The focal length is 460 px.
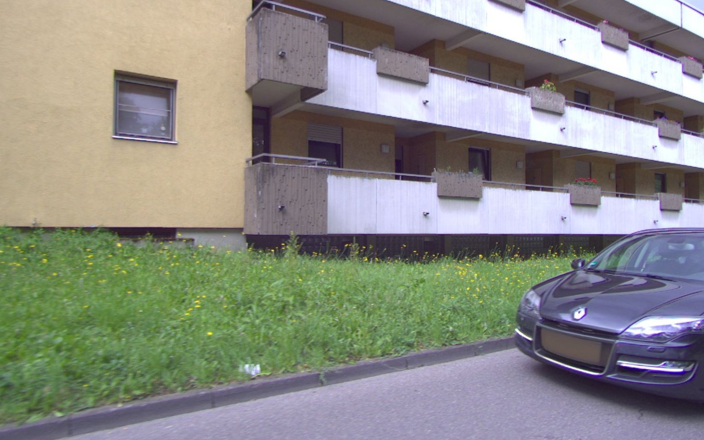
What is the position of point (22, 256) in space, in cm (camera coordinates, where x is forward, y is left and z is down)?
(596, 451, 48)

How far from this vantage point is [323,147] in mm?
12656

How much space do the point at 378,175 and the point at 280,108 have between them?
3516mm

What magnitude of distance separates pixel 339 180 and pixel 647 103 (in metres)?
18.0

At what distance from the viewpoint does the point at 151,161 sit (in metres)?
7.86

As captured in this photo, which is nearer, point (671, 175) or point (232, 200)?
point (232, 200)

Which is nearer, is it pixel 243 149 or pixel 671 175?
pixel 243 149

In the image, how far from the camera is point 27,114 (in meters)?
6.80

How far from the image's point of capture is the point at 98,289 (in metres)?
5.14

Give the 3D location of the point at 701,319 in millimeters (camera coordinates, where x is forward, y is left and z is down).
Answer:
(3840, -2770, 760)

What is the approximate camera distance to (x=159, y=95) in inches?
323

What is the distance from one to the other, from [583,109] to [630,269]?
1263 centimetres

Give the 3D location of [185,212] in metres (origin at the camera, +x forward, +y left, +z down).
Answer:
(8.19, 3.07, -0.14)

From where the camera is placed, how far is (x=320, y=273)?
696cm

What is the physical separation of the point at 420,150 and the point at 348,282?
9.22 metres

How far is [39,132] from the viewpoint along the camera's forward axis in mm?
6896

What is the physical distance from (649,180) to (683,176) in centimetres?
446

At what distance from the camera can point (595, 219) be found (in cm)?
1612

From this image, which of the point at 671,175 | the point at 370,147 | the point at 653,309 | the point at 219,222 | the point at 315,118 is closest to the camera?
the point at 653,309

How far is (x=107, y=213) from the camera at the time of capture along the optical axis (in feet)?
24.4

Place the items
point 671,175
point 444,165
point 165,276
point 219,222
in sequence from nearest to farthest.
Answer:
1. point 165,276
2. point 219,222
3. point 444,165
4. point 671,175

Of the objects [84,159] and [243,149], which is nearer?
[84,159]

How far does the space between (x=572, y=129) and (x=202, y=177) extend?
486 inches
